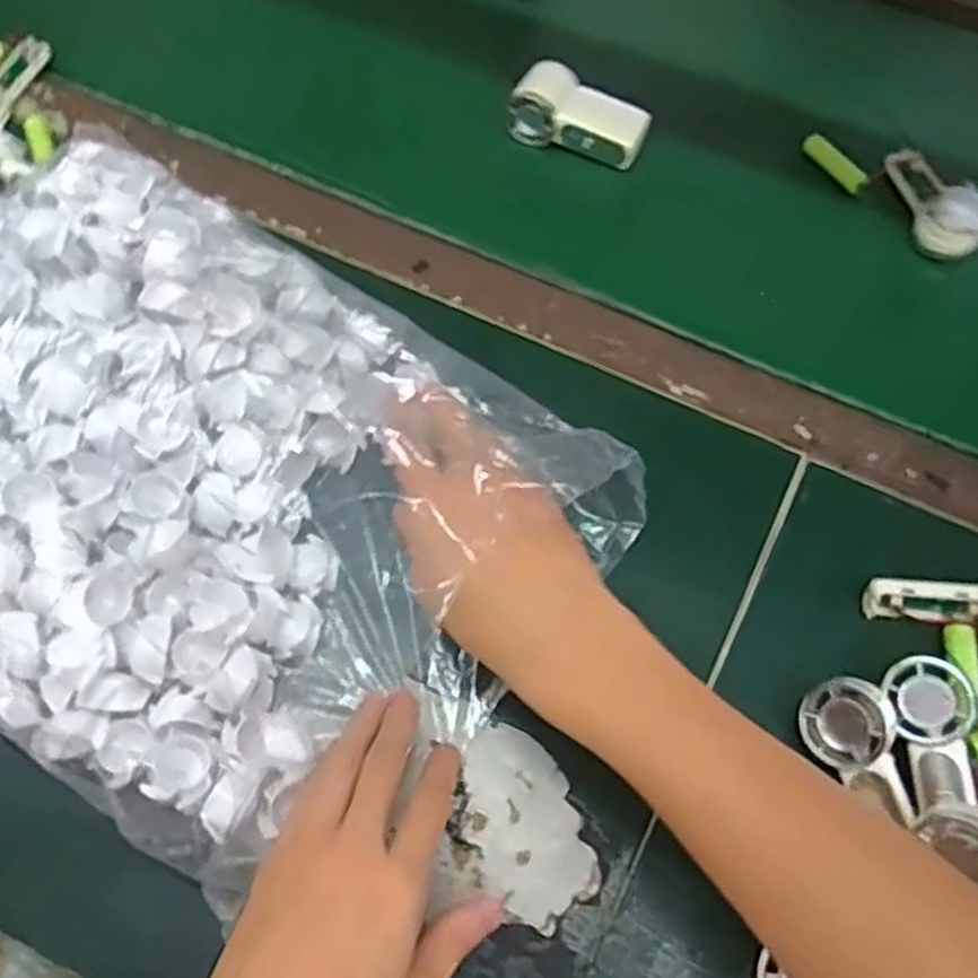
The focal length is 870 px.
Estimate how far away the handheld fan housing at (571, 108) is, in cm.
60.2
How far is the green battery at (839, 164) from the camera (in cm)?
60.2
